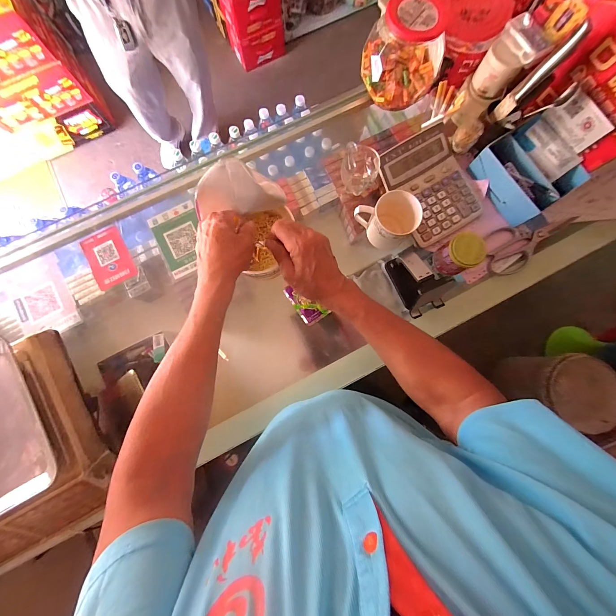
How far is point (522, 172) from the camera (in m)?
0.49
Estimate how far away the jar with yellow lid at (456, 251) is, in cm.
50.7
